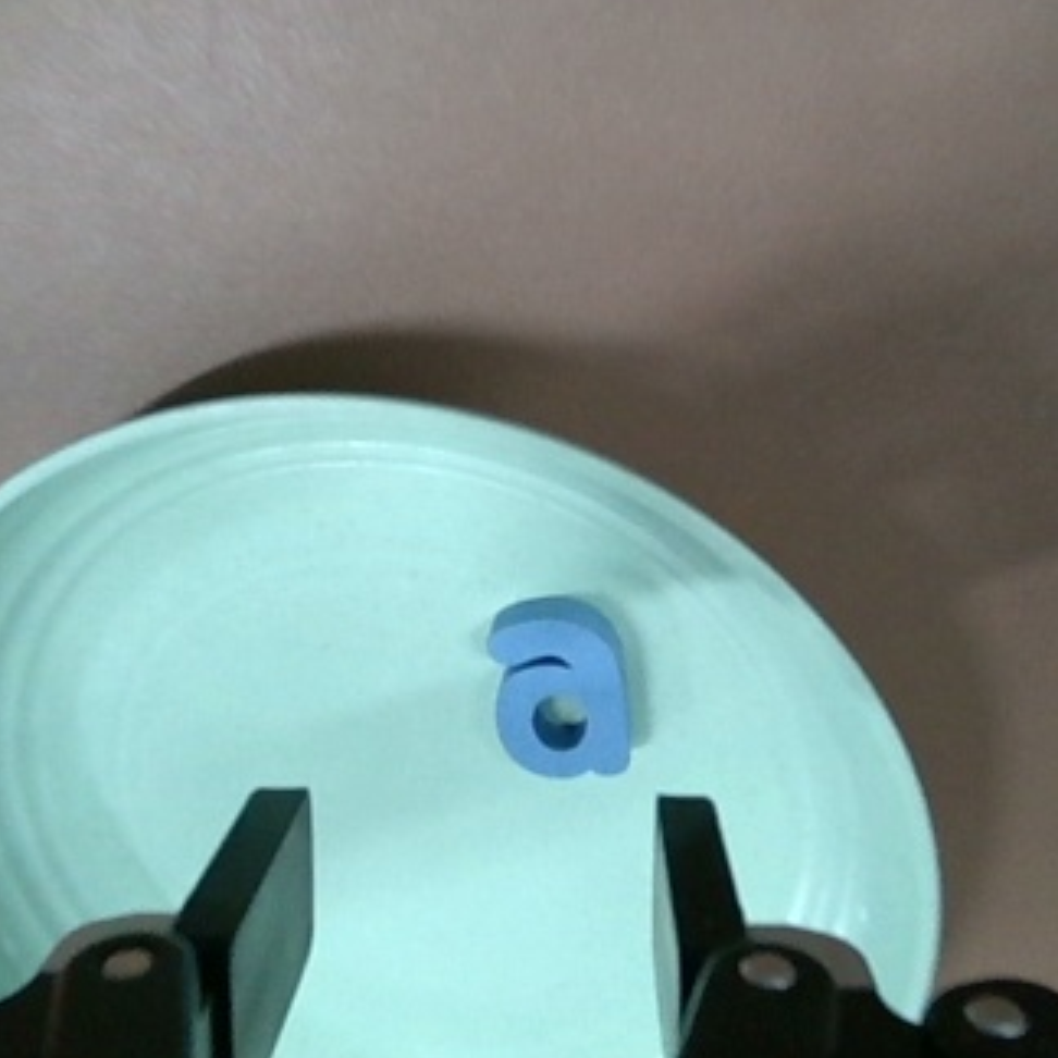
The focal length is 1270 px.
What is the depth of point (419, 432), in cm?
20.7
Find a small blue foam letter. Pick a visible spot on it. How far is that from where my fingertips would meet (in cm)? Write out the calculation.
Where the fingertips would meet: pixel (479, 900), depth: about 16.4 cm
Small blue foam letter: pixel (560, 651), depth: about 22.2 cm
Forward = object depth - fingertip depth = 22.2 - 16.4 = 5.8 cm
Right of the fingertips: about 1.1 cm
Down from the fingertips: about -2.2 cm
Distance = sqrt(forward^2 + right^2 + down^2) = sqrt(5.8^2 + 1.1^2 + (-2.2)^2) = 6.3 cm
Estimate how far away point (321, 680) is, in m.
0.240
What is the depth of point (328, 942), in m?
0.265
